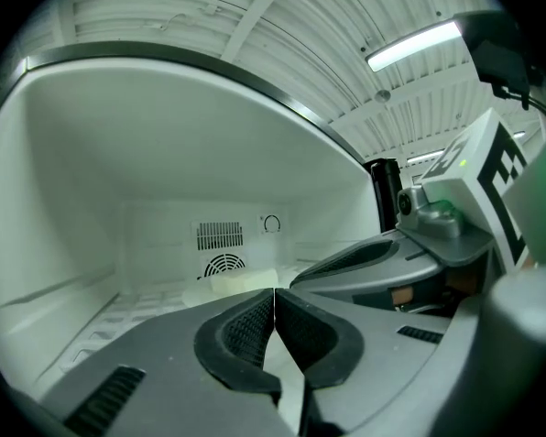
Q: Not the pixel distance, the real one: how far is the surface at (343, 105) from the surface at (328, 108)?
A: approx. 0.31 meters
Q: depth from camera for the surface at (330, 110)
A: approx. 2.31 meters
Q: What is the depth value of the surface at (354, 120)?
A: approx. 2.27 meters
Q: Estimate the extra distance from the camera to the surface at (339, 112) compared with the surface at (322, 96).
A: approx. 0.37 meters
Q: Would the surface at (343, 105) be more than 5.2 meters from the camera in this shot?
A: no
Q: Say the depth of the surface at (328, 108).
A: approx. 2.26 meters
Q: distance camera the surface at (310, 101)
A: approx. 2.09 meters
